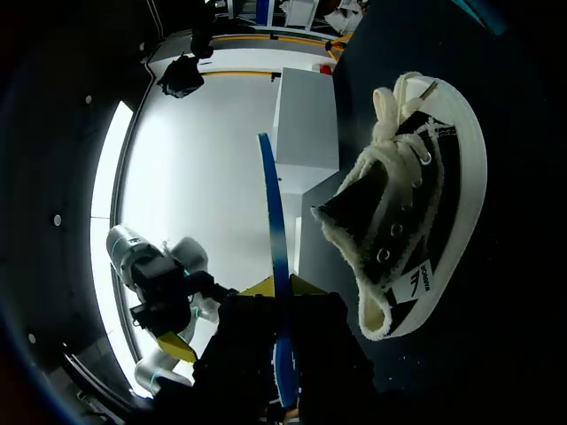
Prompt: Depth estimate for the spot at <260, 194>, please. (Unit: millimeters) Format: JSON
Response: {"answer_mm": 1602}

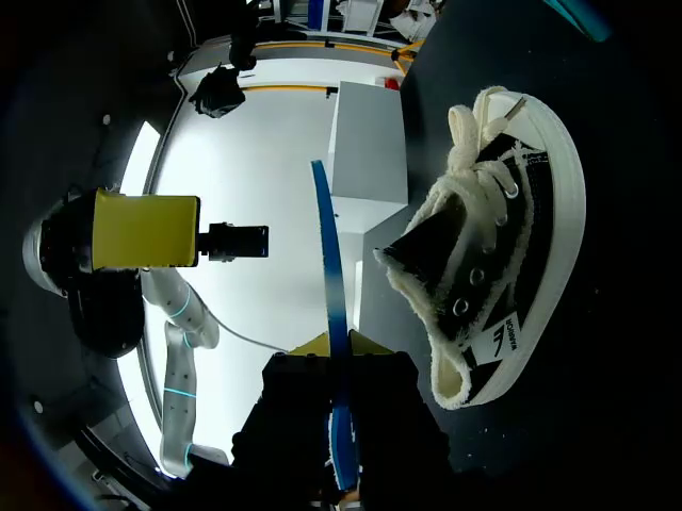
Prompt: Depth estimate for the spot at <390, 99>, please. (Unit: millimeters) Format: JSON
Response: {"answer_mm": 408}

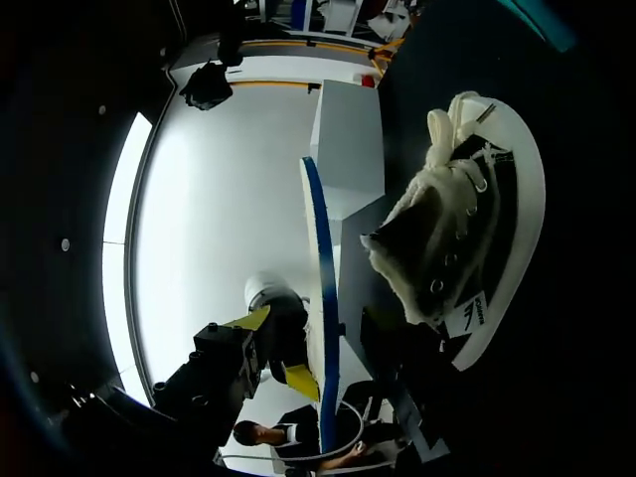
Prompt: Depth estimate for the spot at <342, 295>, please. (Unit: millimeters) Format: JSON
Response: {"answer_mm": 694}

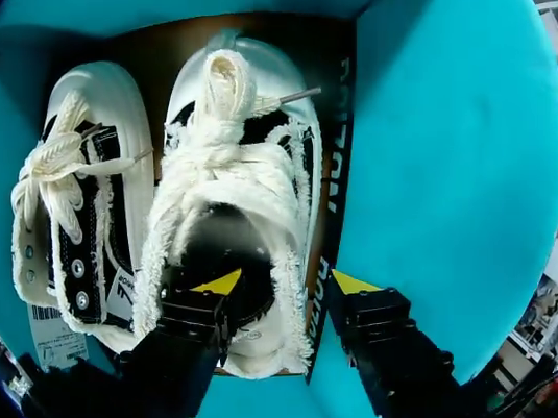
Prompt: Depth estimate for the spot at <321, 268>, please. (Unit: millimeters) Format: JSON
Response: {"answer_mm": 173}

